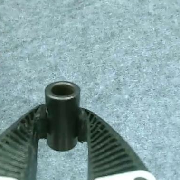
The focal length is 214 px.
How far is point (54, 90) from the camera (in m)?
0.115
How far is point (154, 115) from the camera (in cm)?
21.2
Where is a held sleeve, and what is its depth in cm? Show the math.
Position in the image: (63, 124)
Edge pixels: (62, 81), (64, 150)
Apparent size = sqrt((64 - 62)**2 + (150 - 81)**2) = 69 px
True size ~ 3.8 cm
Depth = focal length * true size / apparent size = 214 * 3.8 / 69 = 11.8 cm
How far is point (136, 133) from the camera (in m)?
0.210
